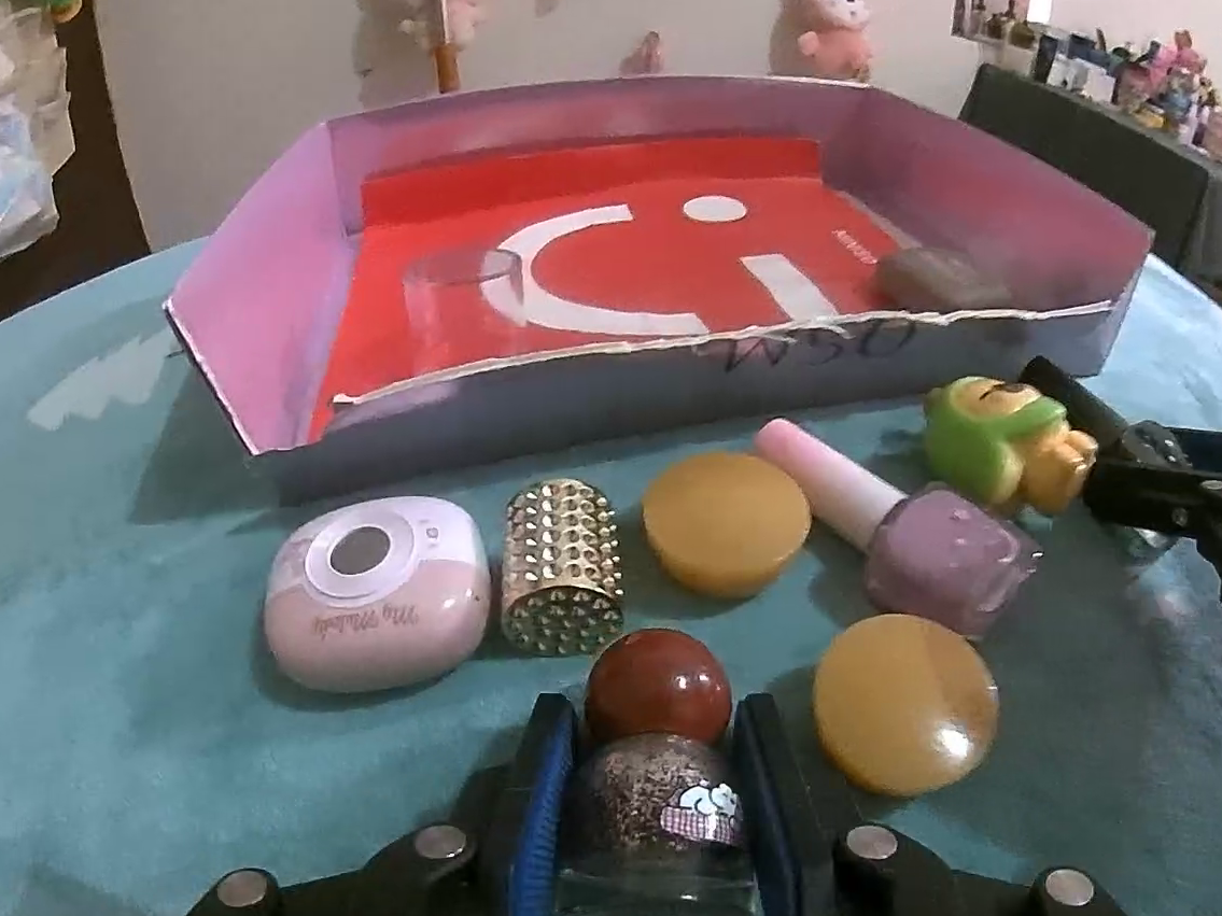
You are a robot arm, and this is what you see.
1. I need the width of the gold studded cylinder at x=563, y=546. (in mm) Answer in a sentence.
The real width of the gold studded cylinder at x=563, y=546 is roughly 24 mm.
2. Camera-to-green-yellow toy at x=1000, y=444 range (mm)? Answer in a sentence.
Looking through the camera, the green-yellow toy at x=1000, y=444 is about 150 mm away.
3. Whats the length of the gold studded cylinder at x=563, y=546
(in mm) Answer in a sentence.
The estimate for the length of the gold studded cylinder at x=563, y=546 is 38 mm.
